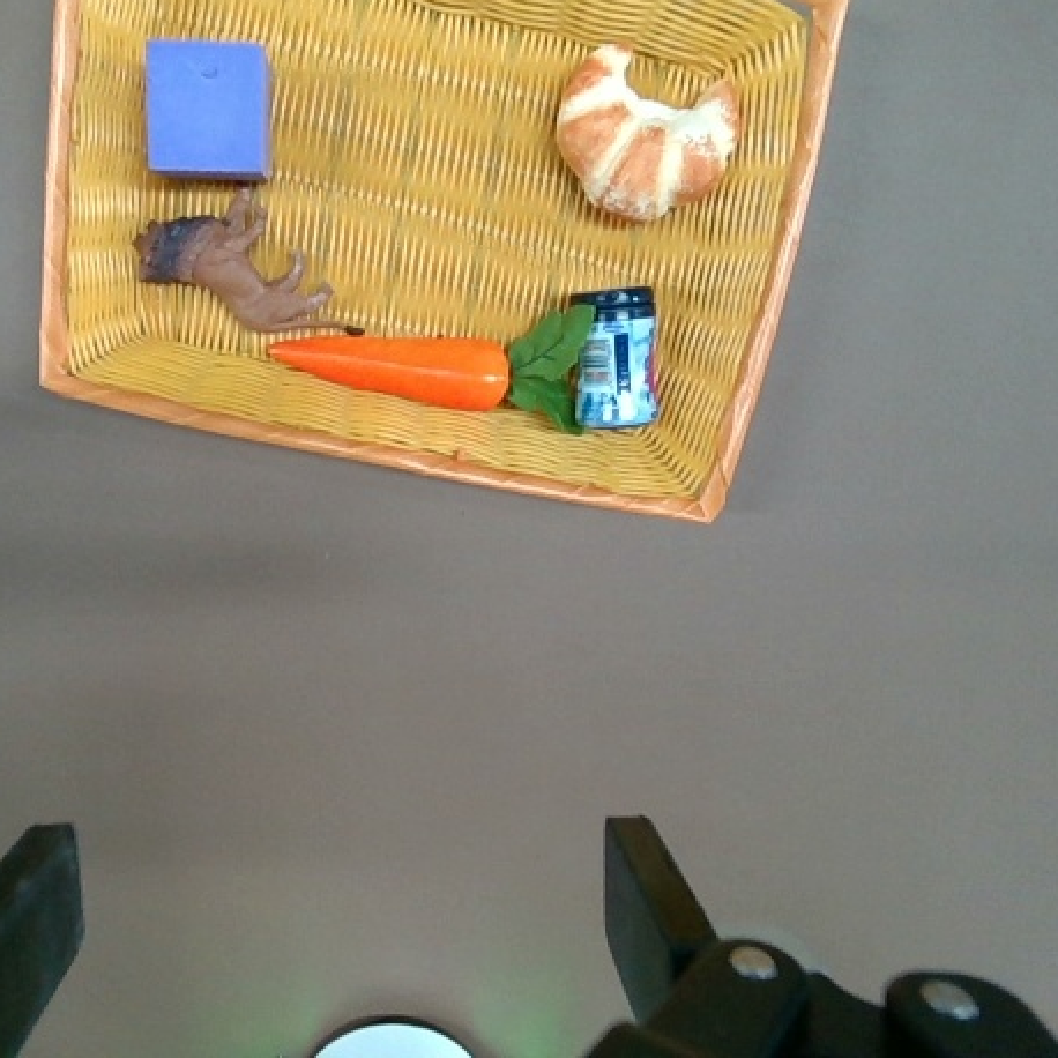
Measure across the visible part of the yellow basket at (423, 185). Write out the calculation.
Physical span ≈ 39.7 cm
Edges: (52, 120), (796, 252)
Span in the image = √((796 − 52)² + (252 − 120)²) = 756 px
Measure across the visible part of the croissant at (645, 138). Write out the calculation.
Physical span ≈ 9.4 cm
Edges: (560, 110), (724, 165)
Span in the image = √((724 − 560)² + (165 − 110)²) = 173 px
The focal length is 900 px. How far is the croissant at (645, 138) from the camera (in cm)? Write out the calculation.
Depth = focal length × physical span / span in the image = 900 × 9.4 / 173 = 48.9 cm
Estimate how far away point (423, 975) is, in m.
0.657
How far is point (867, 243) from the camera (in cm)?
53.8
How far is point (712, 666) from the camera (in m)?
0.602
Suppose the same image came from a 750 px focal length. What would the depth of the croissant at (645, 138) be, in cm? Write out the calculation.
Depth = focal length × physical span / span in the image = 750 × 9.4 / 173 = 40.8 cm
